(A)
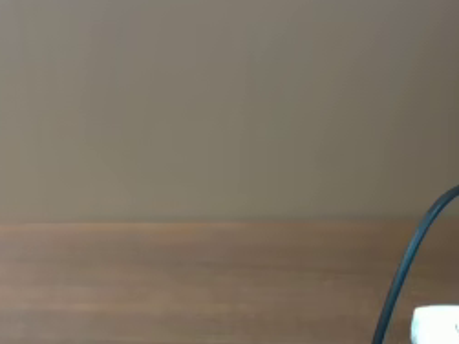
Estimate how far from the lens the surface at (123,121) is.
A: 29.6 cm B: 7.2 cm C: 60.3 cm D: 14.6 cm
C
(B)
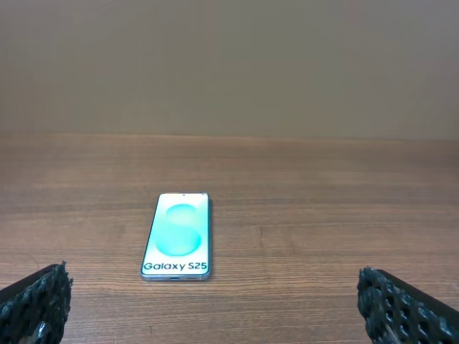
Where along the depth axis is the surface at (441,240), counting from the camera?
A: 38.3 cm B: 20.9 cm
A
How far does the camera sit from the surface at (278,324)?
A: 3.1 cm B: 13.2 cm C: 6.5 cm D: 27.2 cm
D
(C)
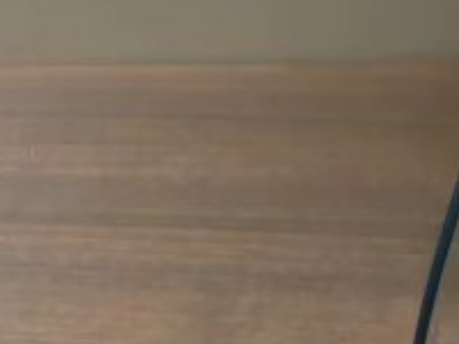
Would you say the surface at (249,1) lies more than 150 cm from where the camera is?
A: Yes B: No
B
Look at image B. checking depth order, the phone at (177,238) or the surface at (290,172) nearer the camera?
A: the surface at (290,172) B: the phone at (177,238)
B
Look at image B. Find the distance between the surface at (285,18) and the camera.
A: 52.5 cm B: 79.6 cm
A
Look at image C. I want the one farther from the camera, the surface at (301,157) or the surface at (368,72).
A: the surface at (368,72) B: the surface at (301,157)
A
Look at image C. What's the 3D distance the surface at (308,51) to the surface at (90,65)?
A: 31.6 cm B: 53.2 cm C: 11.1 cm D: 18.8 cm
D
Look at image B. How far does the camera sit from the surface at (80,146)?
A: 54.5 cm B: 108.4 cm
A
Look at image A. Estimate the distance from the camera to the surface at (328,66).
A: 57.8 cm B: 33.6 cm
A
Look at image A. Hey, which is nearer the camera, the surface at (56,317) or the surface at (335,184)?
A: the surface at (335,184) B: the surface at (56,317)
B
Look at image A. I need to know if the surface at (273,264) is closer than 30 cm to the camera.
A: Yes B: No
B
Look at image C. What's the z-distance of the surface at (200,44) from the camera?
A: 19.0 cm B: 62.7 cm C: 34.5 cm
B
